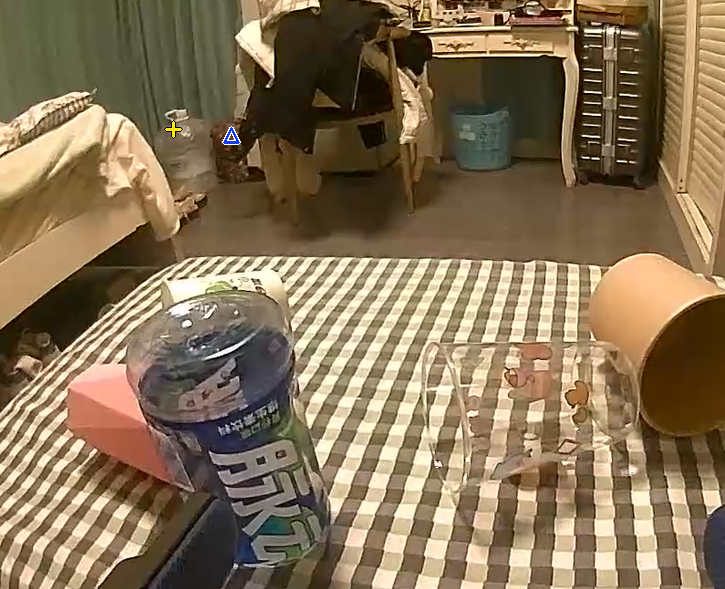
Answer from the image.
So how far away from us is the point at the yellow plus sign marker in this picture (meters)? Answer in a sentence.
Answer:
The camera sees the point at the yellow plus sign marker at a depth of 2.71 m.
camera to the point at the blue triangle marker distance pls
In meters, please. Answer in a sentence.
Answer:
In camera coordinates, the point at the blue triangle marker has a depth of 2.93 m.
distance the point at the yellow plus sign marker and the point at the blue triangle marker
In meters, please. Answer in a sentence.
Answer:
A string stretched from the point at the yellow plus sign marker to the point at the blue triangle marker would measure 0.34 m.
